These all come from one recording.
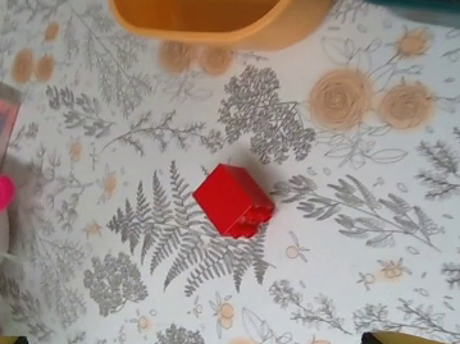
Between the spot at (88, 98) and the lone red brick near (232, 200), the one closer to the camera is the lone red brick near (232, 200).
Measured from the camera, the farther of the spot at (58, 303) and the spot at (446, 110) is the spot at (58, 303).
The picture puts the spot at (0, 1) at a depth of 563 millimeters.
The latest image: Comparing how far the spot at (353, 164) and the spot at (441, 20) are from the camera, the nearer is the spot at (441, 20).
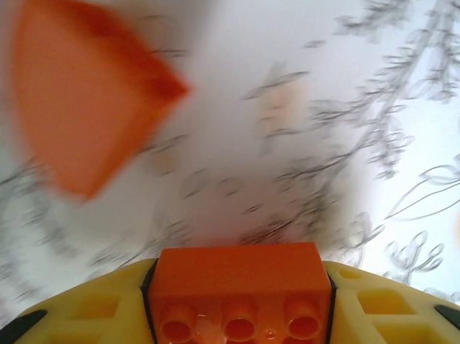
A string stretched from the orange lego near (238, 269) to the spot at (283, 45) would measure 61 millimeters.
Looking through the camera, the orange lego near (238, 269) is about 77 millimeters away.
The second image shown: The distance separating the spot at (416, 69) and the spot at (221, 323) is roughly 85 millimeters.
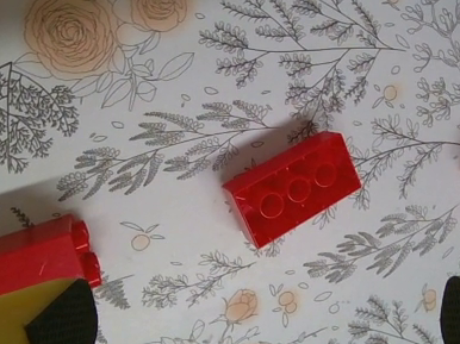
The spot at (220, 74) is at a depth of 230 millimeters.
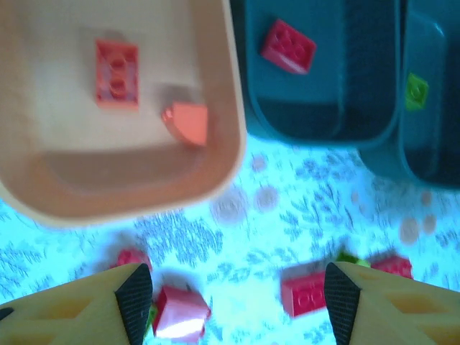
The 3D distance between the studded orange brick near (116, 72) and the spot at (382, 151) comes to 268 millimeters.
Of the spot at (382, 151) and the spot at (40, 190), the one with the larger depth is the spot at (382, 151).
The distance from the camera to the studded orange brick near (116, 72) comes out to 217 millimeters.
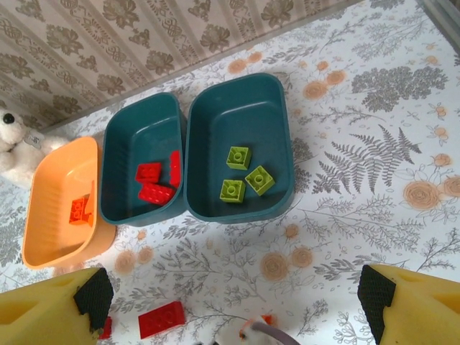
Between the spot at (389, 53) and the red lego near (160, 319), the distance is 555 millimeters.
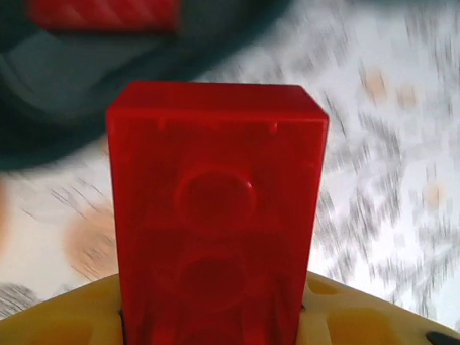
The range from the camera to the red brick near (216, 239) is 62 millimeters.
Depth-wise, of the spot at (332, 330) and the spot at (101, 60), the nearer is the spot at (332, 330).
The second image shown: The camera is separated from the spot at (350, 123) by 84 millimeters.
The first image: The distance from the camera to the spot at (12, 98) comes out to 528 millimeters.
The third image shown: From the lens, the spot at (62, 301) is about 85 millimeters away.
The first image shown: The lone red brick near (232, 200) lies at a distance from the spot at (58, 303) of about 231 millimeters.
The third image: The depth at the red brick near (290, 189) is 228 millimeters.
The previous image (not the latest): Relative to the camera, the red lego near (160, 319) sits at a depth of 397 millimeters.
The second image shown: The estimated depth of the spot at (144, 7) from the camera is 75 millimeters.
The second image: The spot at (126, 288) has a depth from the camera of 73 millimeters.
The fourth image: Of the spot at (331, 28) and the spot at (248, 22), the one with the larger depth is the spot at (331, 28).
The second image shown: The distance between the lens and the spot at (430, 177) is 89 millimeters.
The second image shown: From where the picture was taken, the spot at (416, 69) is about 77 millimeters away.
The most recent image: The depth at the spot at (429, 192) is 217 millimeters.
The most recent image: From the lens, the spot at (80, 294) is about 79 millimeters away.
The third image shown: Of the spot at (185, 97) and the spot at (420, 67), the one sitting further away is the spot at (420, 67).
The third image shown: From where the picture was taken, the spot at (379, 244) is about 275 millimeters away.
